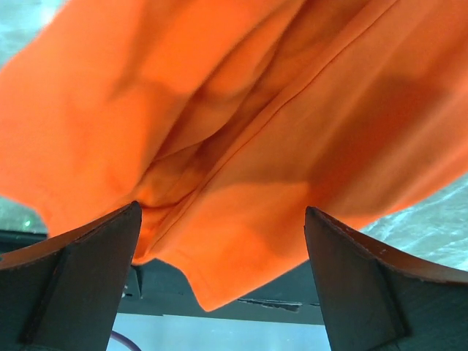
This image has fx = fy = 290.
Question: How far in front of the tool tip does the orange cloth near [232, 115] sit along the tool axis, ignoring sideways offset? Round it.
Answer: Roughly 3 centimetres ahead of the tips.

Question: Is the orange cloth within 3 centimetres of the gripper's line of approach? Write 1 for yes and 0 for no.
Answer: 0

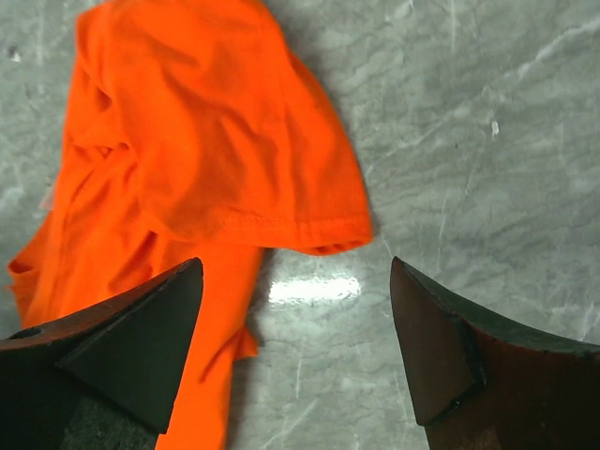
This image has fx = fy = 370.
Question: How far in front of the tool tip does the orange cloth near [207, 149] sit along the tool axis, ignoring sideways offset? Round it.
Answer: Roughly 8 centimetres ahead of the tips.

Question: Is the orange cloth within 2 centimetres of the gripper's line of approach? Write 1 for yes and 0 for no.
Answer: 0

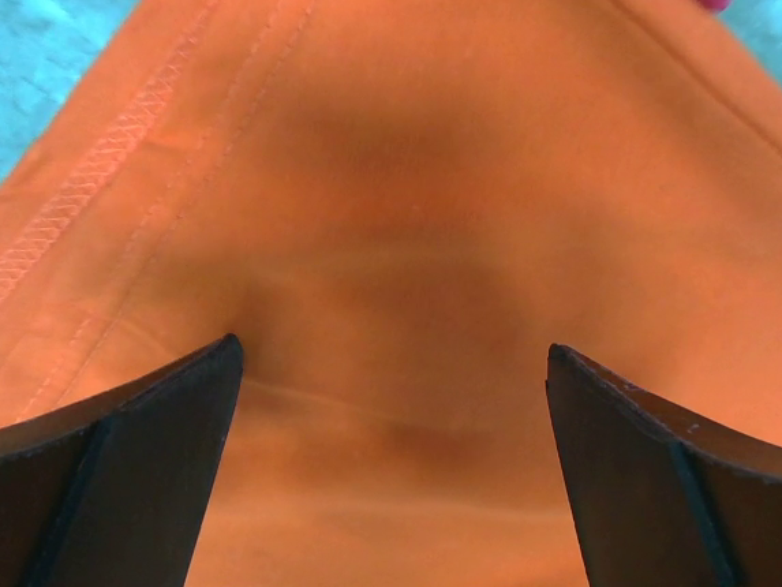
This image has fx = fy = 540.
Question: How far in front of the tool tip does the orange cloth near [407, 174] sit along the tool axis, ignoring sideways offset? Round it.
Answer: Roughly 3 centimetres ahead of the tips.

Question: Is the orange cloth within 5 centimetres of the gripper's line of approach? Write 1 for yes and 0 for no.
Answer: 1

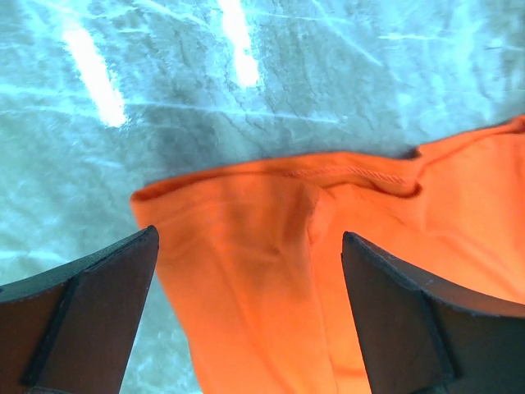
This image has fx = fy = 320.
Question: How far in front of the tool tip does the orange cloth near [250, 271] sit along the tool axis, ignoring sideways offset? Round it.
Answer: Roughly 2 centimetres ahead of the tips.

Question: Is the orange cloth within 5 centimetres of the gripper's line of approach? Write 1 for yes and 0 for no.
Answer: 0

